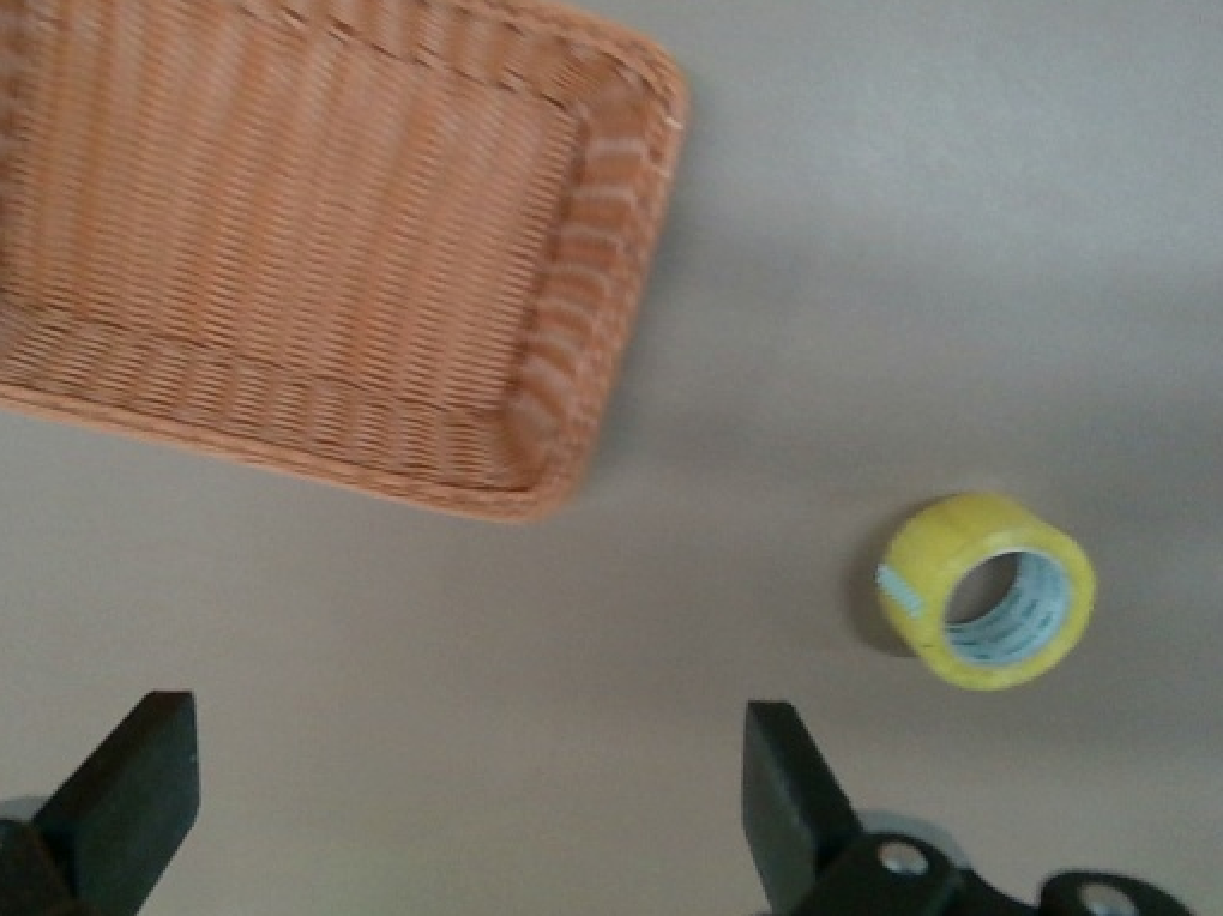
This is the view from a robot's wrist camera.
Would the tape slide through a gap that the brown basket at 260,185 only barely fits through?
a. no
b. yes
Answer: b
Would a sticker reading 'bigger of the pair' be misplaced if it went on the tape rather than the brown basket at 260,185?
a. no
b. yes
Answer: b
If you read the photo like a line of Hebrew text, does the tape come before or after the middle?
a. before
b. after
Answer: a
